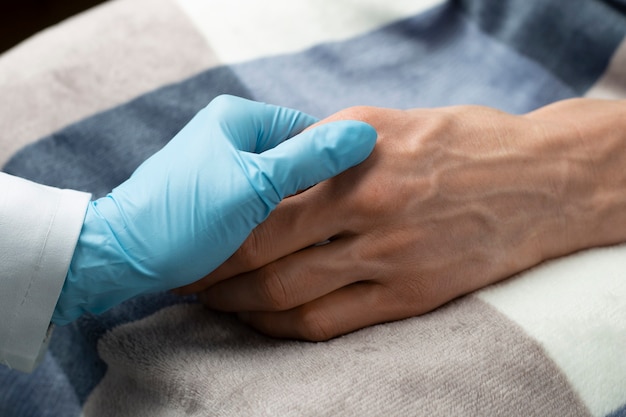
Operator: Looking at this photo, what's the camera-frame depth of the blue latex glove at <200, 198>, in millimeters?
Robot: It's roughly 526 mm from the lens.
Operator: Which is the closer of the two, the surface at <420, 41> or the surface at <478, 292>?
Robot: That would be the surface at <478, 292>.
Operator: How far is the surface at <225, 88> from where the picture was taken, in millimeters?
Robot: It's 667 mm away.
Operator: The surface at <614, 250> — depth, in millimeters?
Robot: The depth is 608 mm.
